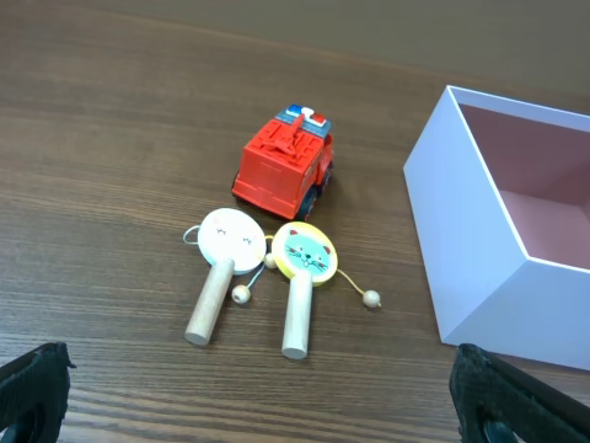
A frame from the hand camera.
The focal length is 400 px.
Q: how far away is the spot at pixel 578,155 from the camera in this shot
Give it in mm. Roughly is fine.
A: About 385 mm.
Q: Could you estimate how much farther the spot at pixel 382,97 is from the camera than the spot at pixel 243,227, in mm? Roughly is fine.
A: About 223 mm.
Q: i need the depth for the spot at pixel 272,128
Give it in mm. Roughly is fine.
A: About 287 mm.
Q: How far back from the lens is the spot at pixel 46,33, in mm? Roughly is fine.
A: About 450 mm.
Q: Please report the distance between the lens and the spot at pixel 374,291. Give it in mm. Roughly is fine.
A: About 279 mm.
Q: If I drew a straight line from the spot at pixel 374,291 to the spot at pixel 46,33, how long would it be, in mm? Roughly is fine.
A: About 475 mm.
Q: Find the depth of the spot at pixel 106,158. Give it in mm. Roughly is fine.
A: About 327 mm.
